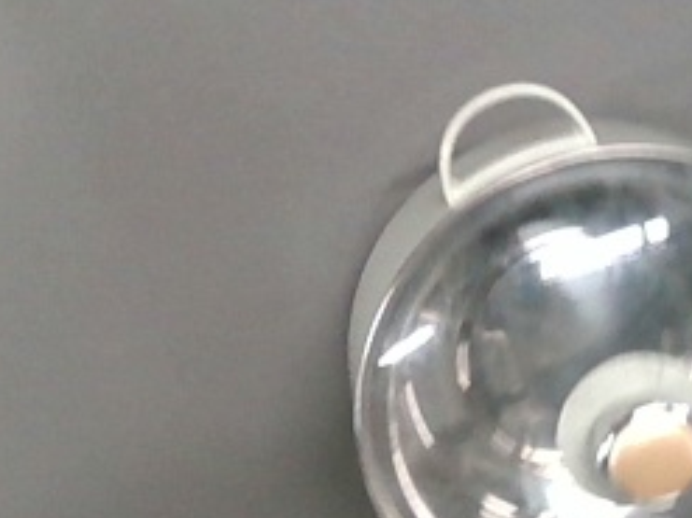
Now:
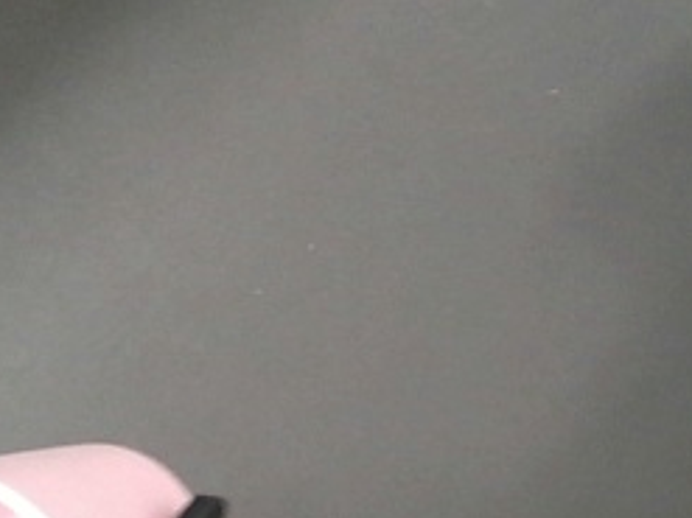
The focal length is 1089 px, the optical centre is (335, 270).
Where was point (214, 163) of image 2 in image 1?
out of view
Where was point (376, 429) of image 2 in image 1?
out of view
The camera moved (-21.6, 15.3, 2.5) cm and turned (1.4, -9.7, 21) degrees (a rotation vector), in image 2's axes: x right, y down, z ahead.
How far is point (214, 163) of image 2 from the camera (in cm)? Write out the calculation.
Match in image 1: out of view, so can't triangulate
Depth ≈ 63.6 cm
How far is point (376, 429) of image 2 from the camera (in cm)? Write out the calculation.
Match in image 1: out of view, so can't triangulate
Depth ≈ 65.7 cm
